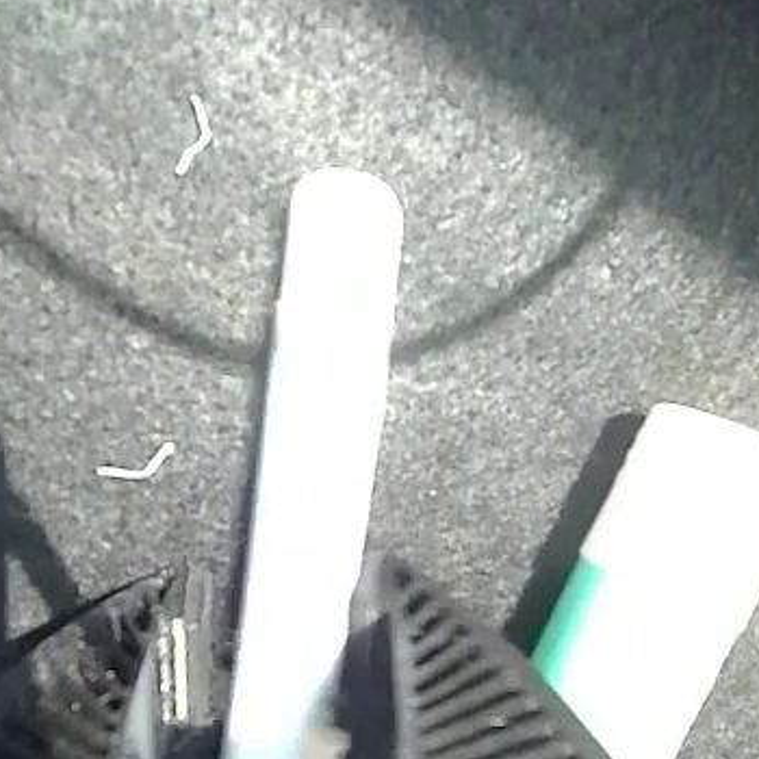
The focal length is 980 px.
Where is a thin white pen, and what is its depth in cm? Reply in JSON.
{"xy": [319, 387], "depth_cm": 12.0}
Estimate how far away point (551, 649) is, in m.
0.13
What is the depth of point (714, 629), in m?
0.12
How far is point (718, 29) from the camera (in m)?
0.12
